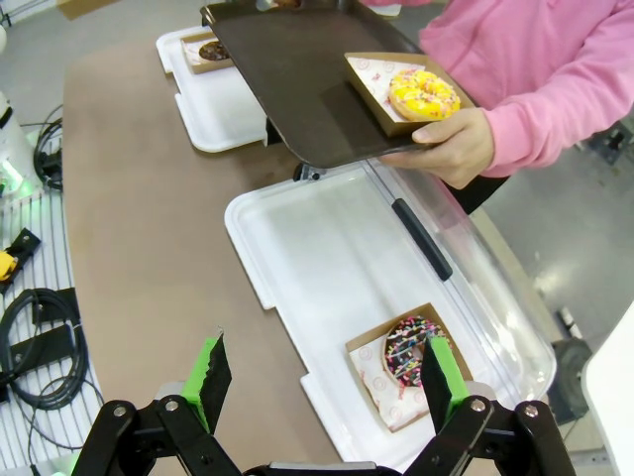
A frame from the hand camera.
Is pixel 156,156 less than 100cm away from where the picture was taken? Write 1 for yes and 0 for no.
1

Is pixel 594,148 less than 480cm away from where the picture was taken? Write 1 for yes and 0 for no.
1

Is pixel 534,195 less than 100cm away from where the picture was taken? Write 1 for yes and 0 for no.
0

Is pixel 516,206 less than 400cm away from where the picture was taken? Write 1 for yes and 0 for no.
1

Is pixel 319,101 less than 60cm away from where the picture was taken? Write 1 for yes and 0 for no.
1

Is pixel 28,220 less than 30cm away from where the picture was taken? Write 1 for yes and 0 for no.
0

